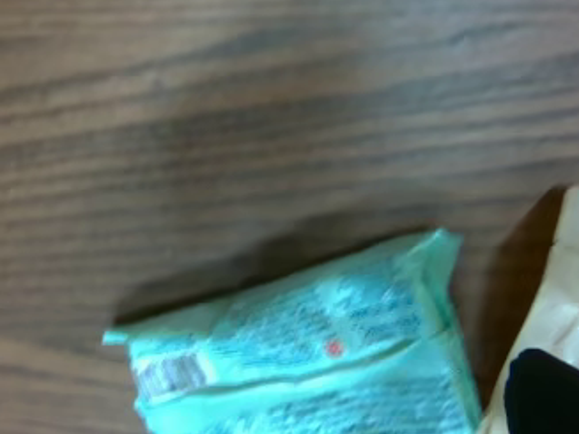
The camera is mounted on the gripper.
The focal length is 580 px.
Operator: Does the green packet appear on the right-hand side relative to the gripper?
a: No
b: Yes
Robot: b
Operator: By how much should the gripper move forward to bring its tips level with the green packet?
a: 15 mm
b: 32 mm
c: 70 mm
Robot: c
